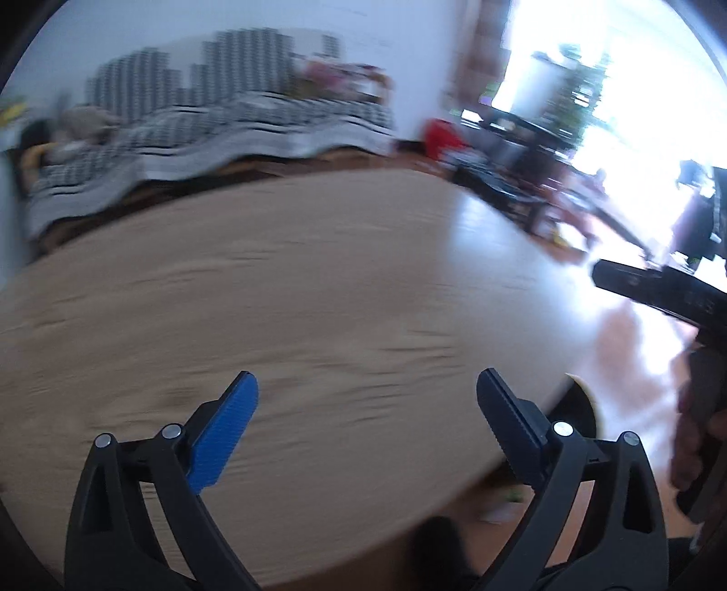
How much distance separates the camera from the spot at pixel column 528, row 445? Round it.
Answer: 6 cm
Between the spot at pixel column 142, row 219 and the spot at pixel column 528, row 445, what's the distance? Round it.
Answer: 56 cm
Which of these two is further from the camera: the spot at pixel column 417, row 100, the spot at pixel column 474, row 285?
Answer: The spot at pixel column 417, row 100
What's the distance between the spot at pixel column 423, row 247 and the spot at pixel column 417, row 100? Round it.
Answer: 216 cm
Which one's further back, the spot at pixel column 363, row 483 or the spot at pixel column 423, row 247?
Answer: The spot at pixel column 423, row 247
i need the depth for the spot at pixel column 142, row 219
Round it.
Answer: 36 cm
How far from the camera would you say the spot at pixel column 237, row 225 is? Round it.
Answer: 37 cm
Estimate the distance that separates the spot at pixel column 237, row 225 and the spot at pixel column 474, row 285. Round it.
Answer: 34 cm
